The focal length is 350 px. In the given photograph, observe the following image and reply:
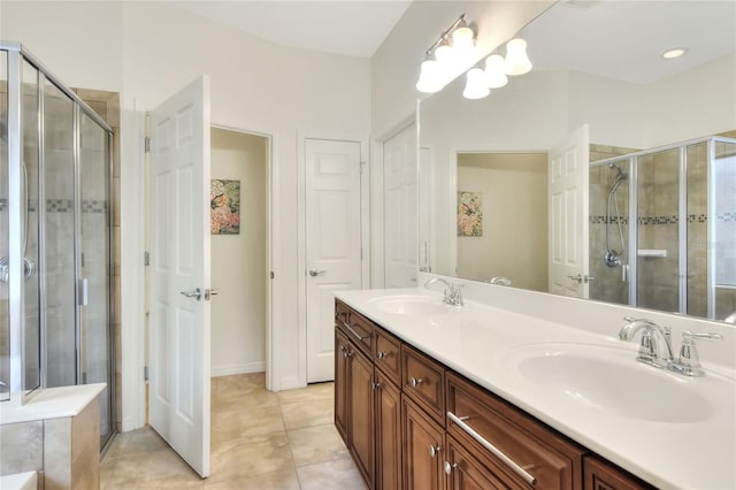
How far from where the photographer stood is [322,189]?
9.91 ft

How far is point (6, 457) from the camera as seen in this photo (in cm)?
111

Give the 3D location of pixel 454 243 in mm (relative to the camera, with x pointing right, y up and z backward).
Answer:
(483, 10, -1969)

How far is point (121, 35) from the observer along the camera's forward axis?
90.5 inches

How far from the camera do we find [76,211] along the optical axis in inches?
79.0

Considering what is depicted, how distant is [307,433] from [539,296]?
171cm

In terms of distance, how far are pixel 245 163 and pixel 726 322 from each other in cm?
330

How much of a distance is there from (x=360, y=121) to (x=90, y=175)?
199 centimetres

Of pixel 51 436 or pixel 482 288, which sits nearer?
pixel 51 436

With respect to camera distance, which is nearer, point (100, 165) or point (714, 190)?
point (714, 190)

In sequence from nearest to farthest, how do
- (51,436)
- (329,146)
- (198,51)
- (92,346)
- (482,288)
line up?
(51,436) < (482,288) < (92,346) < (198,51) < (329,146)

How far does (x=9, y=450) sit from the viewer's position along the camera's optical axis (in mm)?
1116

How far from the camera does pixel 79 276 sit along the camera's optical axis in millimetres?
2023

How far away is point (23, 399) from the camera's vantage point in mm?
1184

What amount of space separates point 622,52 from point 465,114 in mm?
806

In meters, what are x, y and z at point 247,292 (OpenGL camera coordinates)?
(-1.13, -0.45, -3.34)

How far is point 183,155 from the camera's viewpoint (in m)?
2.01

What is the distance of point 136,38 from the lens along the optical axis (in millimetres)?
2340

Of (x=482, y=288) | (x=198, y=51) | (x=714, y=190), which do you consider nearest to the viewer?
(x=714, y=190)

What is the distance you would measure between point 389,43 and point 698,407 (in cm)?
282

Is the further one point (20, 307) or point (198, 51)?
point (198, 51)

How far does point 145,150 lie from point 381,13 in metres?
1.86

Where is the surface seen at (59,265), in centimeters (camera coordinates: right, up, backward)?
(-161, -10, -184)
